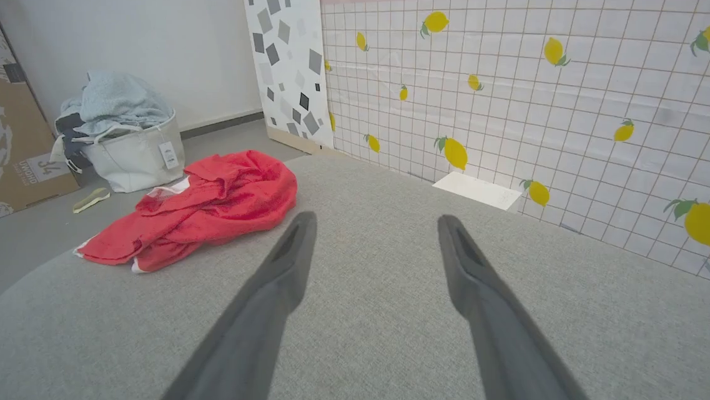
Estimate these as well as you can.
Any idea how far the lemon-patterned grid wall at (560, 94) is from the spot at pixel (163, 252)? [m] Roughly 0.821 m.
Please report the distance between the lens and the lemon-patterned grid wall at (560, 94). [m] Roughly 0.685 m.
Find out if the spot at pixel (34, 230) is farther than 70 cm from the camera Yep.
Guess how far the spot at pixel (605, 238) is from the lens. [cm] Roughly 73.0 cm.
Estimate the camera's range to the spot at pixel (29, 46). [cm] Roughly 125.3 cm.
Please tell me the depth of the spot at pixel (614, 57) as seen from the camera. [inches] Roughly 23.2 in.
